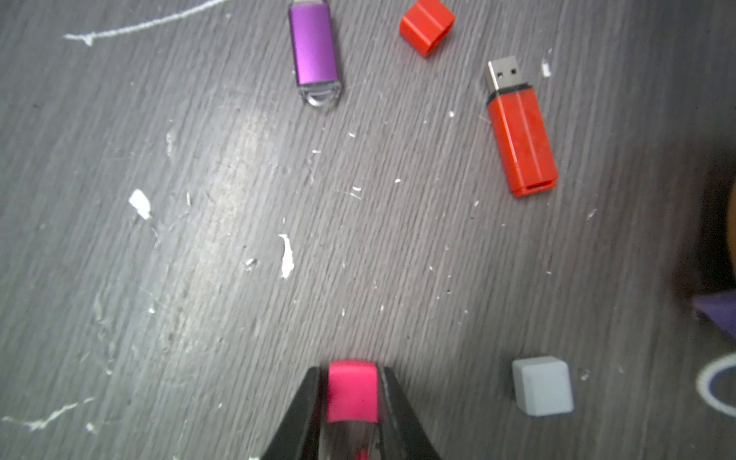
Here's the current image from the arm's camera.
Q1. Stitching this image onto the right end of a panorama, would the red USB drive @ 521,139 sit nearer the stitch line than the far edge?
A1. no

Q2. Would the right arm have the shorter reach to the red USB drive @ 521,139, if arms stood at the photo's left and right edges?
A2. yes

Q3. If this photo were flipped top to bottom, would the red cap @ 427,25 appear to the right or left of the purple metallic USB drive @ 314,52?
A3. right

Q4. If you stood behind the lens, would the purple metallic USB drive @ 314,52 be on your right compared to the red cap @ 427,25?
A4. no

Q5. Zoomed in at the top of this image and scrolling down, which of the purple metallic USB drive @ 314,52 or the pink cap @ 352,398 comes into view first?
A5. the purple metallic USB drive

